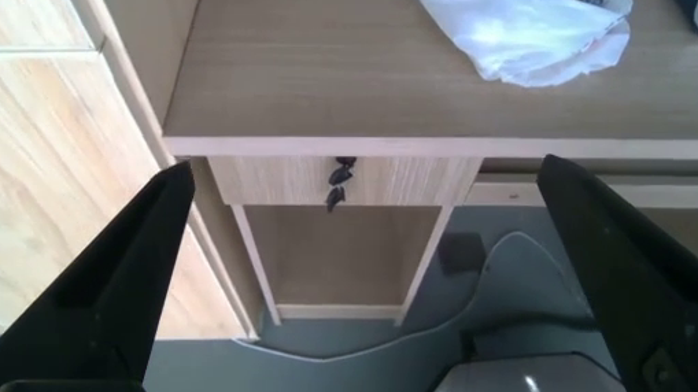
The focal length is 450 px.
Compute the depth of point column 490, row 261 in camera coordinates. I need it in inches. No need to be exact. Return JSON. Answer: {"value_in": 44}
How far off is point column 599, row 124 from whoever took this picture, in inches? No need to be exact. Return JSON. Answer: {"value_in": 17}
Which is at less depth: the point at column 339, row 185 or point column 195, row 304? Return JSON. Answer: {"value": "point at column 339, row 185"}
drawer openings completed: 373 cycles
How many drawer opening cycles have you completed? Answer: 373 cycles
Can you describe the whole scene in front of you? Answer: I'm looking down at a wooden desk with a small drawer under its top and an open compartment below the drawer. A crumpled white plastic bag lies on the desktop, and something small and dark hangs at the front of the drawer. A pale wooden panel stands on the left, a light cable runs across the grey floor, and my two dark gripper fingers show at the sides.
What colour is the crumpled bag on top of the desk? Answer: It's white, with a slight bluish tint.
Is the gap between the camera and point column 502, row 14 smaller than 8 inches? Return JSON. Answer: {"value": false}
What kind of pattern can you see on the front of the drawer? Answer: It has a streaky wood grain with fine lines.
